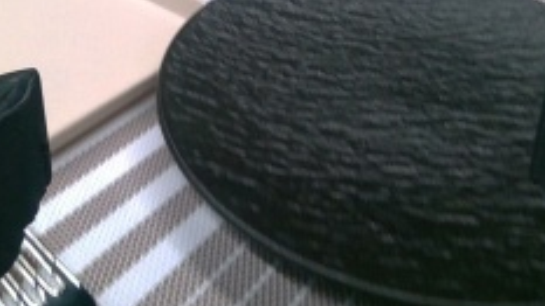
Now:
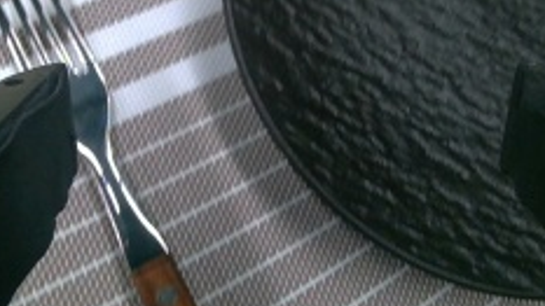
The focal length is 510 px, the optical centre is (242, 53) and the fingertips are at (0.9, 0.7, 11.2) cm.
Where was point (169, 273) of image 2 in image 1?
out of view
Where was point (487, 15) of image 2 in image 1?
[410, 101]
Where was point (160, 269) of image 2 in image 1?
out of view
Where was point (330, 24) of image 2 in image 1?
[282, 153]
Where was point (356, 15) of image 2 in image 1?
[301, 139]
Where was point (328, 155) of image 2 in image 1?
[332, 248]
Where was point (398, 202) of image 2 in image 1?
[424, 266]
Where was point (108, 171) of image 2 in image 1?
out of view
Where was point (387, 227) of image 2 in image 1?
[429, 289]
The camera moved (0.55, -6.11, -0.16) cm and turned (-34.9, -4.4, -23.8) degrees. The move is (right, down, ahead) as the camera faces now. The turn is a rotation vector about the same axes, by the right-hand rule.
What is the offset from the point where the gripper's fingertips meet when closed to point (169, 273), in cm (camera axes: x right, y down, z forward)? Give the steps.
Match in image 1: out of view, so can't triangulate
Estimated depth ≈ 15.3 cm
Right of the camera = (x - centre x) × depth / focal length = (169 - 242) × 15.3 / 510 = -2.2 cm
Down from the camera = (y - centre y) × depth / focal length = (273 - 53) × 15.3 / 510 = 6.6 cm
From the fingertips = (right, down, depth) - fingertips = (-2.2, 6.6, 15.3) - (0.9, 0.7, 11.2) = (-3.1, 5.9, 4.1) cm
Between the fingers? no
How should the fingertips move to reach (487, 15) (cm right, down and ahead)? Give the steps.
Match in image 1: (410, 101)
Lens distortion: small
With the camera's turn undone = (410, 101) rotated by (34.9, 4.4, 23.8) degrees = (505, -141)
Disparity in y = -141 - 15 = -156 px
Pixels from centre = -141 - 53 = -194 px
Depth = (focal length × move down - pixels from centre × move ahead) / disparity = (510 × (-6.11) - (-194) × (-0.16)) / (-156) = (-3116.1 - 31.04) / (-156) = -3147.14 / (-156) = 20.2 cm
Right of the camera = (x - centre x) × depth / focal length = (487 - 242) × 20.2 / 510 = 9.7 cm
Down from the camera = (y - centre y) × depth / focal length = (15 - 53) × 20.2 / 510 = -1.5 cm
From the fingertips = (right, down, depth) - fingertips = (9.7, -1.5, 20.2) - (0.9, 0.7, 11.2) = (8.8, -2.2, 9.0) cm
Between the fingers? no
